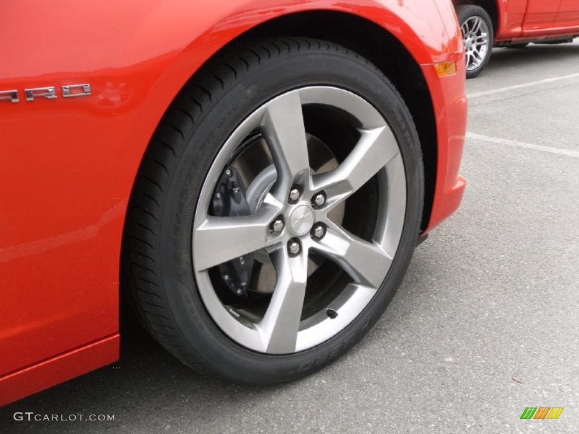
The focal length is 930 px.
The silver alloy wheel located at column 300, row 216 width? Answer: Something like 56 cm.
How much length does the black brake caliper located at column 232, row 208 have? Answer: My estimate is 27 cm.
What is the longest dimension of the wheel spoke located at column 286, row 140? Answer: around 20 cm
